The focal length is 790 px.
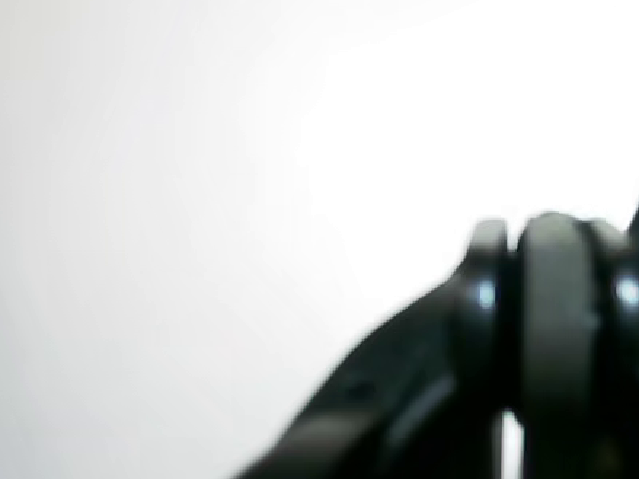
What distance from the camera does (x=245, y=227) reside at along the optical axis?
0.835ft

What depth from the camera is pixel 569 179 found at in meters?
0.240

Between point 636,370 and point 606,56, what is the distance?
20.5cm

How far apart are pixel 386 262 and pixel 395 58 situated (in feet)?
0.266

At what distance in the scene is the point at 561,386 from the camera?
0.094m

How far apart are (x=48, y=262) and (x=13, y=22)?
0.350ft

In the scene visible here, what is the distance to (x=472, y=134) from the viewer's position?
257 millimetres

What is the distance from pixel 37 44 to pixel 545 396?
0.266m

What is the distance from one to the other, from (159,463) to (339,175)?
0.100m

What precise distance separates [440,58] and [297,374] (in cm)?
12.2

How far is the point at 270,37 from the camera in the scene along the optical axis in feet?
0.973

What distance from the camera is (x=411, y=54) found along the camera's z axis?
0.920ft

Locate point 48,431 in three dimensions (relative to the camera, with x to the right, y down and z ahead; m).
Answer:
(-0.069, 0.052, 0.232)

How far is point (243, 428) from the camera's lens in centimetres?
21.9

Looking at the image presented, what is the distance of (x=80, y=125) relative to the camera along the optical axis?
29.1 cm

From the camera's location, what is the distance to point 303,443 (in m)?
0.078

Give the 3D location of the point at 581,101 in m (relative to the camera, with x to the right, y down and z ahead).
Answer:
(0.086, -0.047, 0.256)

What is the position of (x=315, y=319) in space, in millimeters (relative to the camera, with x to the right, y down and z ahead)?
(0, 23, 233)
